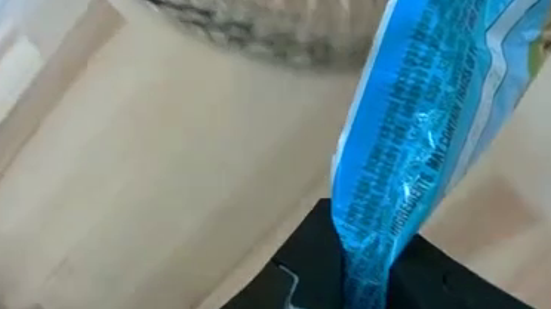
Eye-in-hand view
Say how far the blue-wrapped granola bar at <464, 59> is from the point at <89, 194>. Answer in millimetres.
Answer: 259
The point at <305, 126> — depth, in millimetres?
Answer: 250
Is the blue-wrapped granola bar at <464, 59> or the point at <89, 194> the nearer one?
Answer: blue-wrapped granola bar at <464, 59>
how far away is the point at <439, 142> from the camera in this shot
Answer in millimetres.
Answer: 77
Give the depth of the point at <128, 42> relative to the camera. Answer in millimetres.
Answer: 274
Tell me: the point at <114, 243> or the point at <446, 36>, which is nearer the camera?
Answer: point at <446, 36>
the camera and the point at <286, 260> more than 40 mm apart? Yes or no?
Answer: yes
